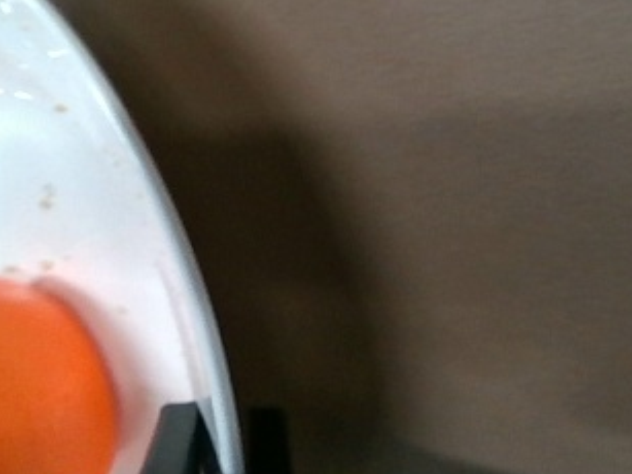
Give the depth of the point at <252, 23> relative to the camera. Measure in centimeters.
Maybe 15.3 centimeters.

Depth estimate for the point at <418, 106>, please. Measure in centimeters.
Its depth is about 13.3 centimeters.

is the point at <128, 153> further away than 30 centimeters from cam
No

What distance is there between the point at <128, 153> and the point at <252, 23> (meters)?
My estimate is 0.036 meters.

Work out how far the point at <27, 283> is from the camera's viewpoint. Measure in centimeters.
23.0 centimeters, roughly.

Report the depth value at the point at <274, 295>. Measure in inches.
The point at <274, 295> sits about 6.7 inches away.

